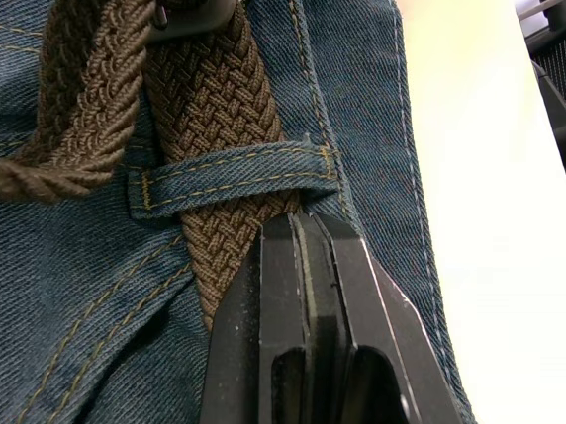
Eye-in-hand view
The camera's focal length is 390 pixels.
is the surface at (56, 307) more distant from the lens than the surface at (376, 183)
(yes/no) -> No
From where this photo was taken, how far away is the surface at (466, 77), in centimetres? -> Around 14.5 centimeters.
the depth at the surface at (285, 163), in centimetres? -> Estimated at 9.2 centimeters.
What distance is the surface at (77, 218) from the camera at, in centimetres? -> I'd say 8.9 centimeters.
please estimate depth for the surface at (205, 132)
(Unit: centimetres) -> I'd say 9.4 centimeters.
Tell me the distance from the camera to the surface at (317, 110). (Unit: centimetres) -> Approximately 10.3 centimeters.
